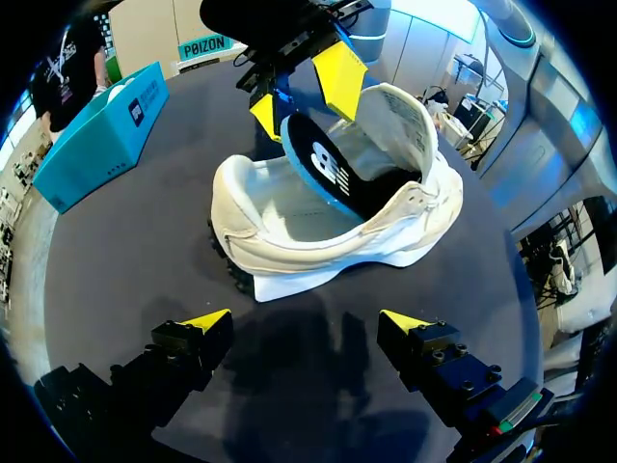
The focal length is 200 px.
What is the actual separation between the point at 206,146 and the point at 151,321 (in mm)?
268

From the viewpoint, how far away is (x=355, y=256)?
0.141 meters

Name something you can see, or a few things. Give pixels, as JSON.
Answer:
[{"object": "insole", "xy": [332, 168]}]

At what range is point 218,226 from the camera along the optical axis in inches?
4.40

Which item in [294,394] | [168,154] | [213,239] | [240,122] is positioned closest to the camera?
[294,394]

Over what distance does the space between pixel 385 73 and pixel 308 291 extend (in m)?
2.593

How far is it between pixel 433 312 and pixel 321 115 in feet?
1.193

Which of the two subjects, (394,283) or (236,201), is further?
(394,283)

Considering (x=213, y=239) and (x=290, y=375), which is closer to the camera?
(x=290, y=375)

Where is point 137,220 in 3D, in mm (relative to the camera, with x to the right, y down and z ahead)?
(-237, -22, 212)

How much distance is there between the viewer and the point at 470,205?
26.1 centimetres

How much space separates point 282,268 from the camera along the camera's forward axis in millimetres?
127

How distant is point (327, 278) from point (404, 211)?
98 mm

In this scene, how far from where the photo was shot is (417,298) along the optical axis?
0.191 metres

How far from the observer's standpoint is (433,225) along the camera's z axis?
0.172m

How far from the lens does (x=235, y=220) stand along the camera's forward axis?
10.3 centimetres

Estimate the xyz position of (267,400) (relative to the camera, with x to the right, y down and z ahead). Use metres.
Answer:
(-0.036, 0.150, 0.138)

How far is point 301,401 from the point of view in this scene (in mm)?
140
